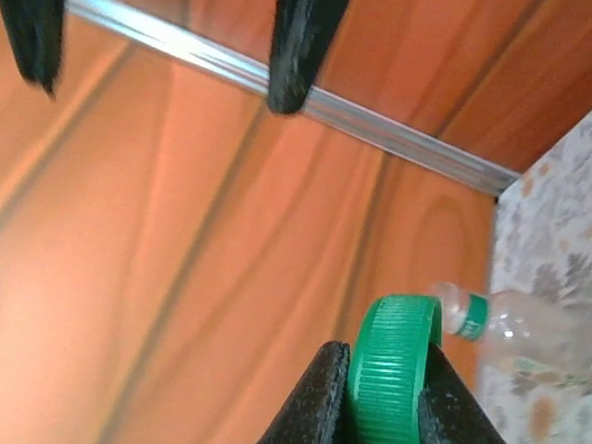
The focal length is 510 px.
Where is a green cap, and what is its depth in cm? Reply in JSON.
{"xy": [387, 404], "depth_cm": 7.2}
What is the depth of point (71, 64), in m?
0.694
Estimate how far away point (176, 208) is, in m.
0.649
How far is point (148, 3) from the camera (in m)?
0.722
